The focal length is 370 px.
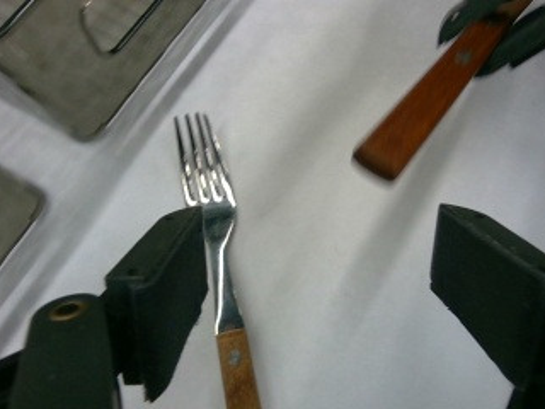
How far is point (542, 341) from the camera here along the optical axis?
0.210ft

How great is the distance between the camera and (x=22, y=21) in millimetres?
129

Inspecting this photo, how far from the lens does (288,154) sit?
7.81 inches

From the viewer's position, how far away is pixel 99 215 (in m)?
0.188

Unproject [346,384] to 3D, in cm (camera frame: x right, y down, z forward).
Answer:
(3.4, 8.2, 16.7)

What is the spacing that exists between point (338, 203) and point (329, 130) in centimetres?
4.2

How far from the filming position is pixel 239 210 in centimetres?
18.9

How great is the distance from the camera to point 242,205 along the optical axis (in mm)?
190

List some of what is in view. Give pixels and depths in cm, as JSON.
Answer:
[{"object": "fork", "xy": [215, 247], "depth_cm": 18.3}]

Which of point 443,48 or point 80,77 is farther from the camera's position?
point 443,48

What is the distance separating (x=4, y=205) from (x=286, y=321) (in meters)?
0.134

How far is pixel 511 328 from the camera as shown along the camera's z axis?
0.070 m

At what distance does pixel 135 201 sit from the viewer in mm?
190

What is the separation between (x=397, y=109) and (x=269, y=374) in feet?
0.412

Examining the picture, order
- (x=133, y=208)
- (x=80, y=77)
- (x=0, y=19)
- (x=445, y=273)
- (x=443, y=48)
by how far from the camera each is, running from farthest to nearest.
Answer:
1. (x=443, y=48)
2. (x=133, y=208)
3. (x=80, y=77)
4. (x=0, y=19)
5. (x=445, y=273)

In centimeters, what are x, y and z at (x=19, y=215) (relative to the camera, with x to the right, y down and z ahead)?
(-11.6, 0.5, 17.5)

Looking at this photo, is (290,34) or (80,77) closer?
(80,77)

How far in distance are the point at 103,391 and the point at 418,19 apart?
0.825 feet
